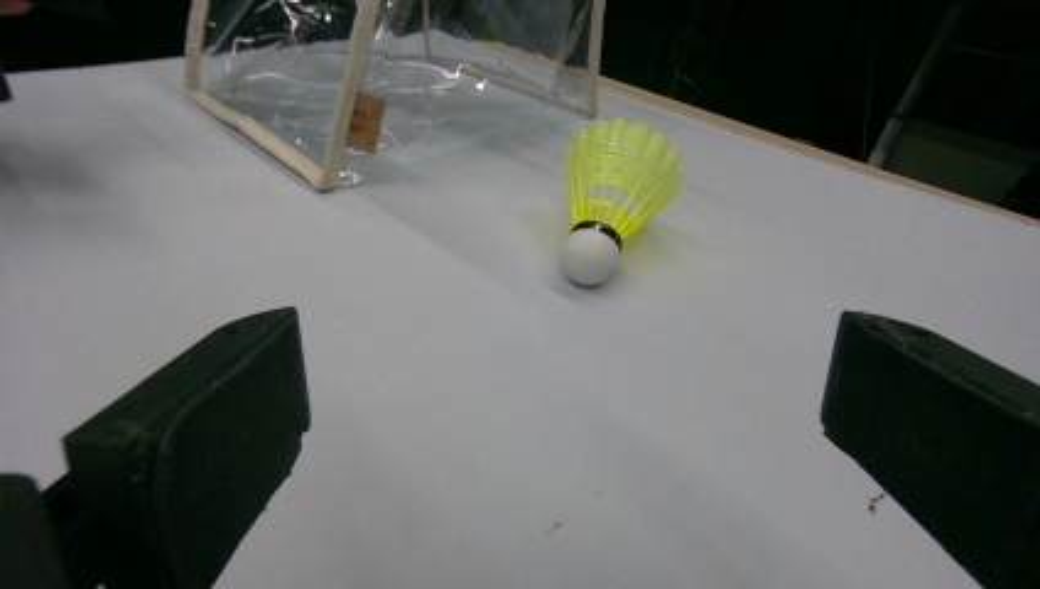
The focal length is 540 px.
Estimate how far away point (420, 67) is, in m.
0.52
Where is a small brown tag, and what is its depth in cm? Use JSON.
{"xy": [366, 116], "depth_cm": 30.3}
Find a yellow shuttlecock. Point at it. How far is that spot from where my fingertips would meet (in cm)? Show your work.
Where the fingertips would meet: at (561, 325), depth: about 11.2 cm
Yellow shuttlecock: at (621, 158), depth: about 26.4 cm
Ahead = object depth - fingertip depth = 26.4 - 11.2 = 15.2 cm
Right of the fingertips: about 4.2 cm
Down from the fingertips: about -7.3 cm
Distance = sqrt(ahead^2 + right^2 + down^2) = sqrt(15.2^2 + 4.2^2 + (-7.3)^2) = 17.4 cm
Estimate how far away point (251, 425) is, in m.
0.07
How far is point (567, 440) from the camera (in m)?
0.18
